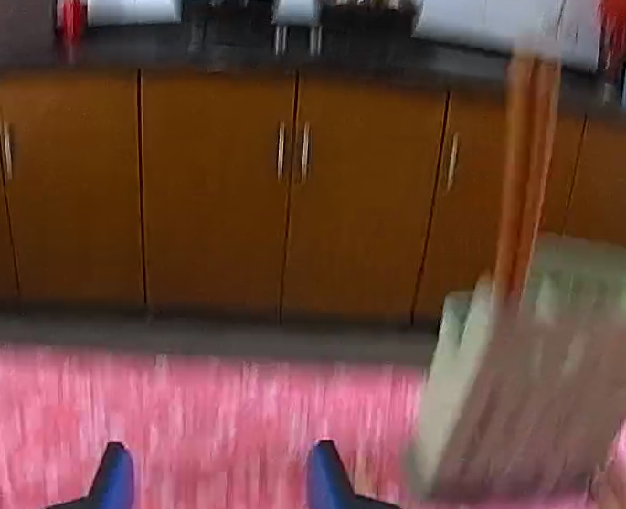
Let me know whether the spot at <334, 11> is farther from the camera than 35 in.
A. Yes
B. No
A
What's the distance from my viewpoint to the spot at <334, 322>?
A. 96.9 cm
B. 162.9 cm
B
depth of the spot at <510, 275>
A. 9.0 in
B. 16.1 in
A
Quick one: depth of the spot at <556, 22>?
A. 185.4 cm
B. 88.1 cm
A
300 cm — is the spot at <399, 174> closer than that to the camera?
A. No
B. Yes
B
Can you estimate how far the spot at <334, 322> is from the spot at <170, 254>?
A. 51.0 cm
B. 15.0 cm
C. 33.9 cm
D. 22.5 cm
A
